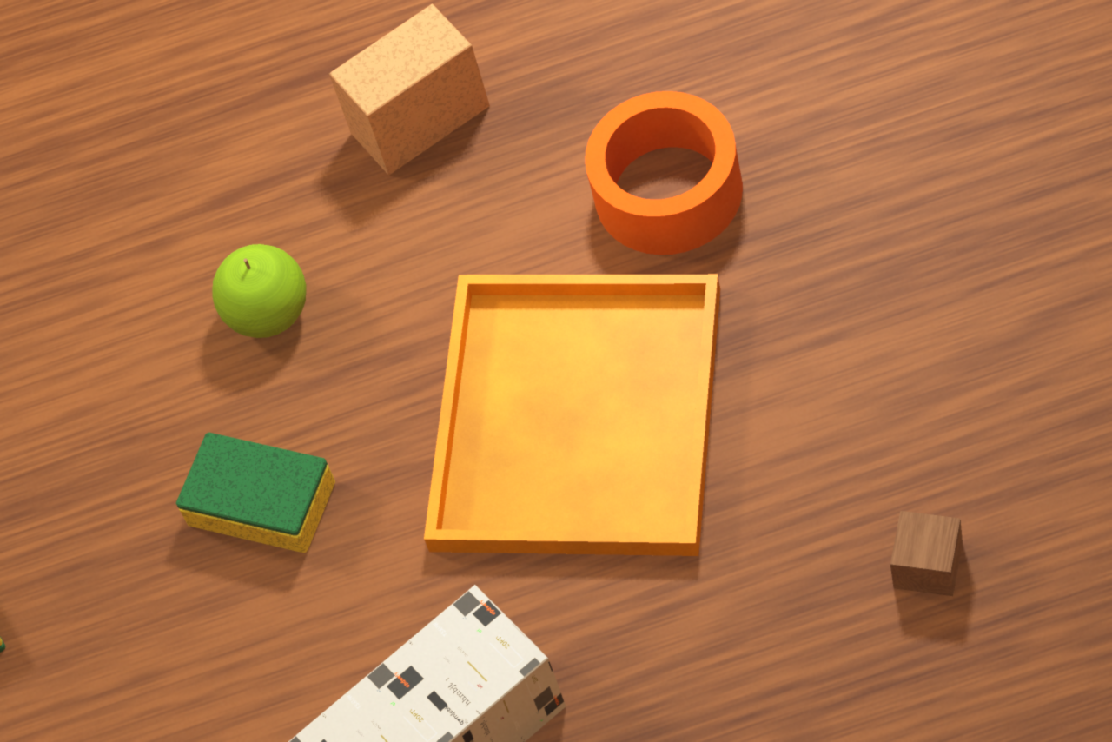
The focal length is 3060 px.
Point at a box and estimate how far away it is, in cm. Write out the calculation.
Pixel: (410, 89)
Edge pixels: (378, 40), (443, 136)
Size in the image = √((443 - 378)² + (136 - 40)²) = 116 px
Real size ≈ 8.5 cm
Distance from the camera = focal length × real size / size in the image = 3060 × 8.5 / 116 = 224.2 cm
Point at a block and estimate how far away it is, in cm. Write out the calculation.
Pixel: (926, 553)
Edge pixels: (921, 591), (931, 514)
Size in the image = √((931 - 921)² + (591 - 514)²) = 78 px
Real size ≈ 4.9 cm
Distance from the camera = focal length × real size / size in the image = 3060 × 4.9 / 78 = 192.2 cm
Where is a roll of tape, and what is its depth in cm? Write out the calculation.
Pixel: (650, 133)
Edge pixels: (649, 93), (678, 252)
Size in the image = √((678 - 649)² + (252 - 93)²) = 162 px
Real size ≈ 11.4 cm
Distance from the camera = focal length × real size / size in the image = 3060 × 11.4 / 162 = 215.3 cm
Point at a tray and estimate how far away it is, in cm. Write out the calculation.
Pixel: (575, 415)
Edge pixels: (441, 411), (710, 415)
Size in the image = √((710 - 441)² + (415 - 411)²) = 269 px
Real size ≈ 18.1 cm
Distance from the camera = focal length × real size / size in the image = 3060 × 18.1 / 269 = 205.9 cm
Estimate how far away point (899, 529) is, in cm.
192.9
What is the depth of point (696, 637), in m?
1.950
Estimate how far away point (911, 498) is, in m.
1.977
